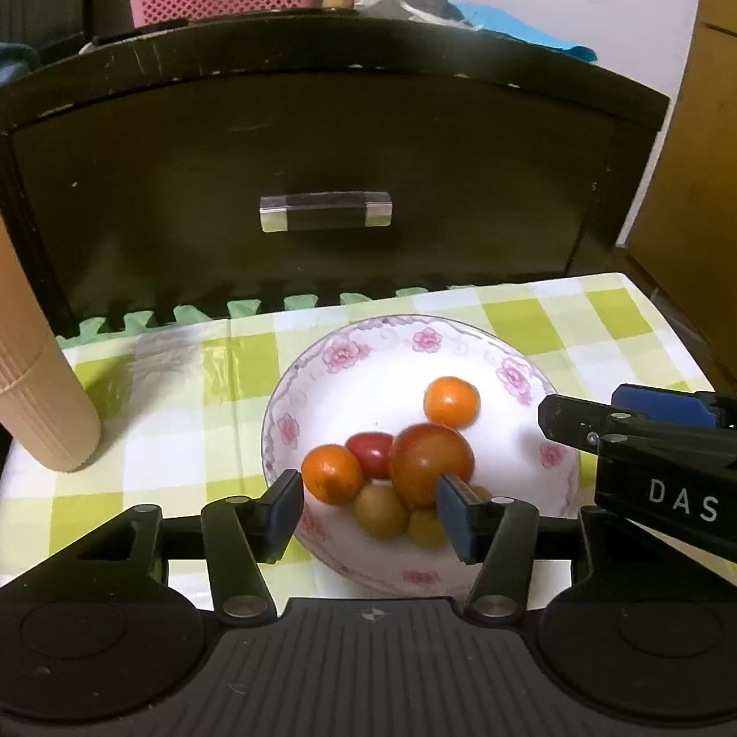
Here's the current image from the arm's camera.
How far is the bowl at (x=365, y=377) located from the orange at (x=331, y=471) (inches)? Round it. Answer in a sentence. A straight line from the bowl at (x=365, y=377) to the orange at (x=331, y=471) would be 3 inches long.
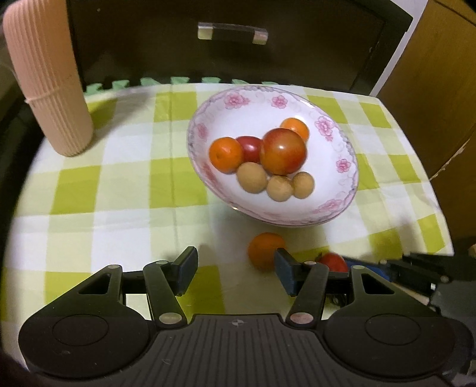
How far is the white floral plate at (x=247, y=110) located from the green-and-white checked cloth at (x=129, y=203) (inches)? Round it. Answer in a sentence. A straight line from the white floral plate at (x=247, y=110) to the green-and-white checked cloth at (x=129, y=203) would be 7 inches long.
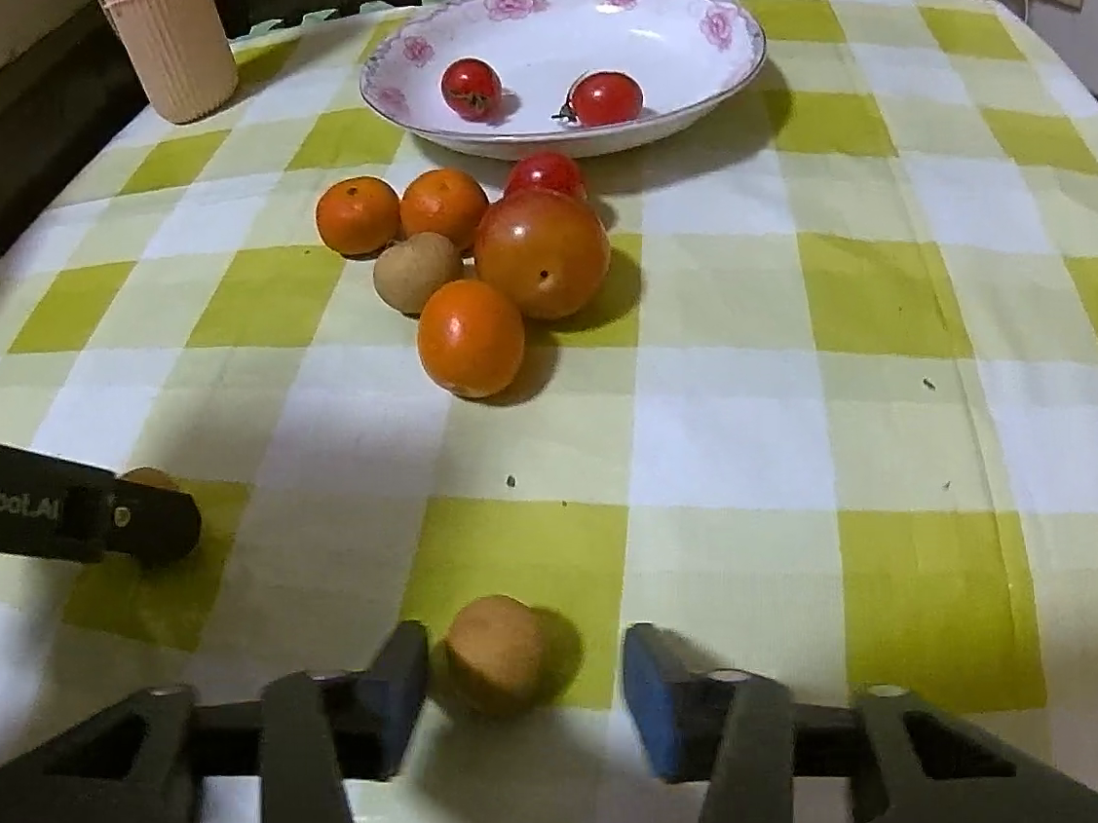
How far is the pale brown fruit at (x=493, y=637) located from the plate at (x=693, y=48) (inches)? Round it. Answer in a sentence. A straight line from the pale brown fruit at (x=493, y=637) to the plate at (x=693, y=48) would be 12 inches long.
